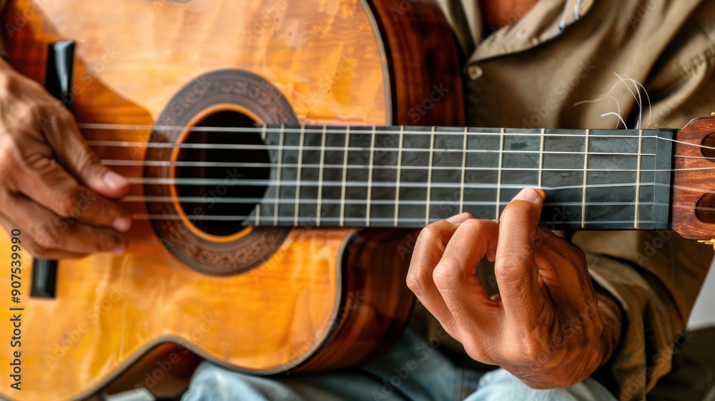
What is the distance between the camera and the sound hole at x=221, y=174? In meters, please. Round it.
Approx. 0.65 meters.

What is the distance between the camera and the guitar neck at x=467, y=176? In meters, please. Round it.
Approx. 0.55 meters.

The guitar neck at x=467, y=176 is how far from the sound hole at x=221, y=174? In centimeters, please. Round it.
Approx. 23 centimeters.

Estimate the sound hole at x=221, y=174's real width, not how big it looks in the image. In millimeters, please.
Approx. 81 millimeters.

